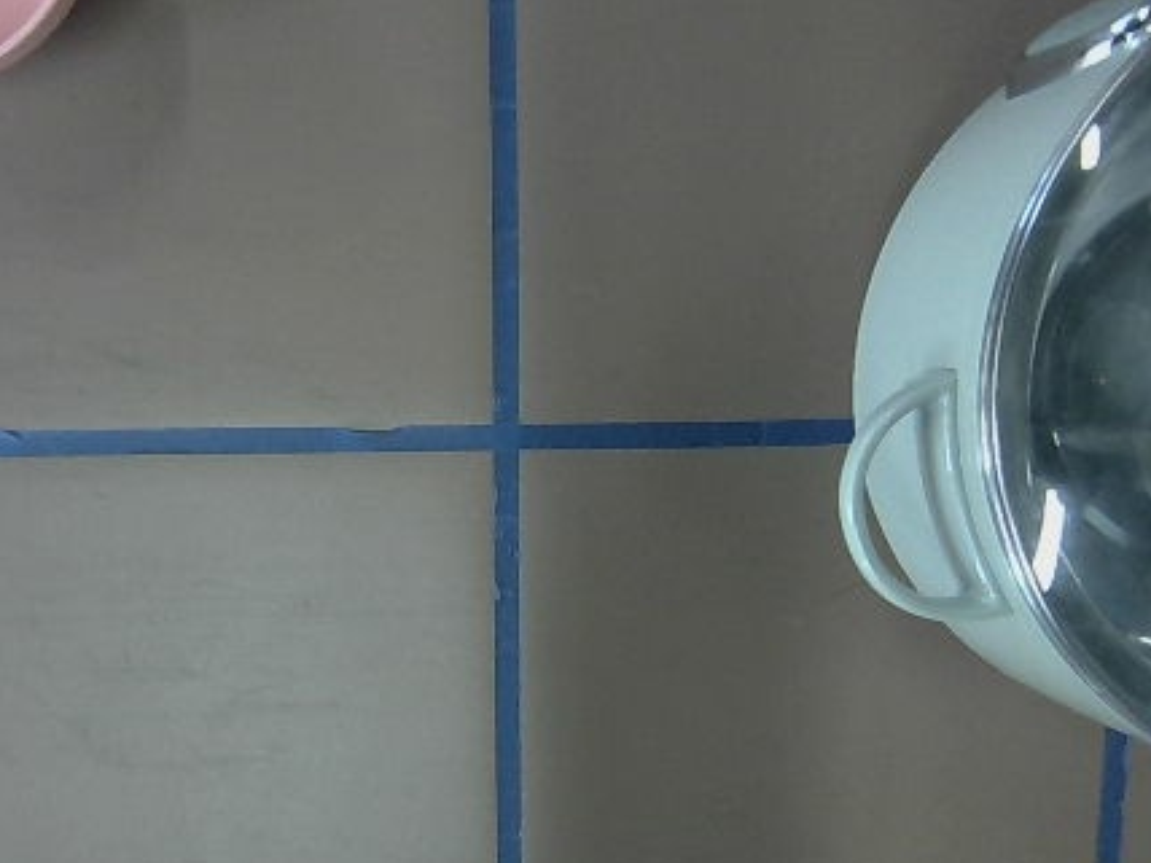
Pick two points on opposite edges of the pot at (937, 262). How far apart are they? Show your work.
True size: about 20.8 cm
Opposite edges: (1082, 9), (1082, 713)
Size in the image = 713 - 9 = 704 px
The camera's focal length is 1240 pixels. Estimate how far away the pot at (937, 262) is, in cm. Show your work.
Distance = focal length * true size / size in the image = 1240 * 20.8 / 704 = 36.6 cm
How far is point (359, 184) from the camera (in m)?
0.467
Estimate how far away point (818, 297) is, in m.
0.469
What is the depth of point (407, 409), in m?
0.480
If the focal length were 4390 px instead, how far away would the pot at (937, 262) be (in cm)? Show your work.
Distance = focal length * true size / size in the image = 4390 * 20.8 / 704 = 129.7 cm
